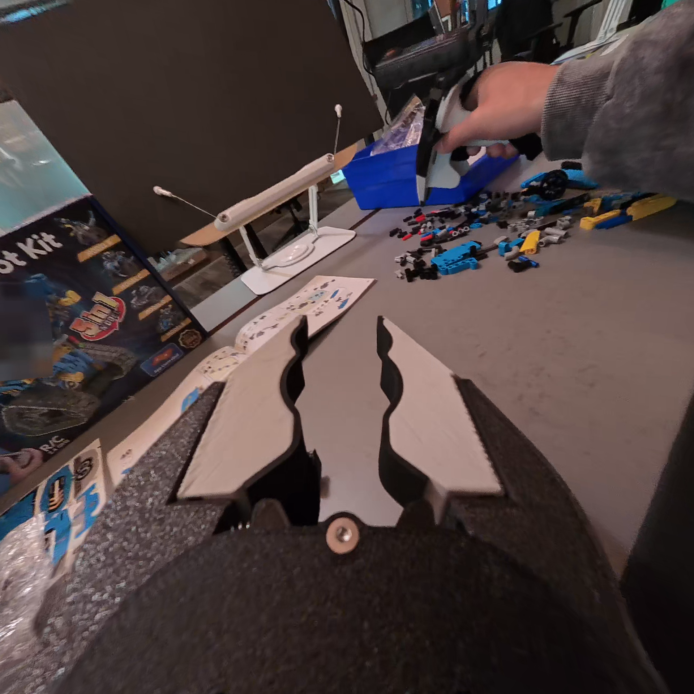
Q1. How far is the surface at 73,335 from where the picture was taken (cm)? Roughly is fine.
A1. 35 cm.

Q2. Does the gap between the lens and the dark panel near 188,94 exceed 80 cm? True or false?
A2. False.

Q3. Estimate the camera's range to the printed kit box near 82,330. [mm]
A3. 354 mm.

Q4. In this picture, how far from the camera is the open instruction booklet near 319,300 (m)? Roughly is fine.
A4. 0.42 m.

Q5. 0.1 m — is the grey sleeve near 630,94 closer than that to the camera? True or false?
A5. False.

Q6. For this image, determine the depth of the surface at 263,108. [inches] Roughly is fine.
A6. 17 in.

